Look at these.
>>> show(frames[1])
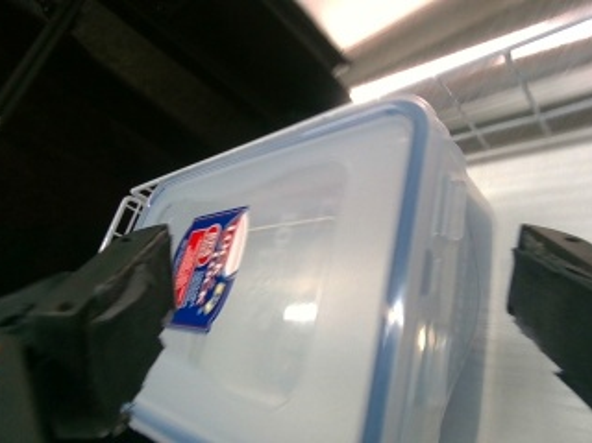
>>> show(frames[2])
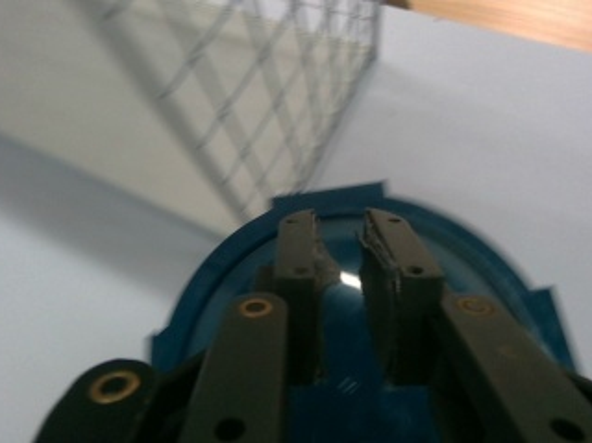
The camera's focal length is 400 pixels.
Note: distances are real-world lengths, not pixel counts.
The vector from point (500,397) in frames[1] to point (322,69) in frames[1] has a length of one hundred fifteen centimetres.
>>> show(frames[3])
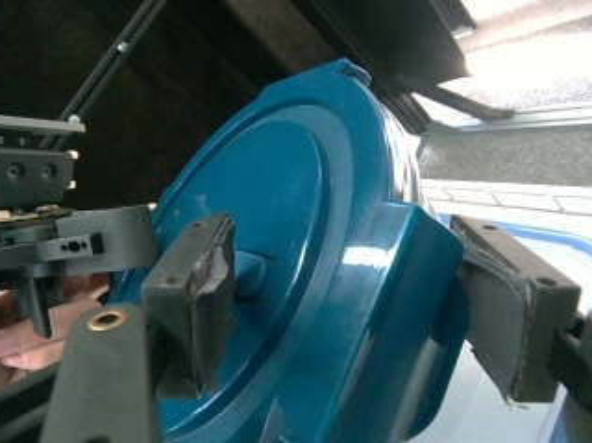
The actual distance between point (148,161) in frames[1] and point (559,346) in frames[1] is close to one hundred thirty-three centimetres.
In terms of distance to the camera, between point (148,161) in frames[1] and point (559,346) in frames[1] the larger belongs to point (148,161) in frames[1].
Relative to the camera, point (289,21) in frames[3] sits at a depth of one hundred thirty-one centimetres.
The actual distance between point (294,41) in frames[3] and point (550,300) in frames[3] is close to one hundred forty-one centimetres.
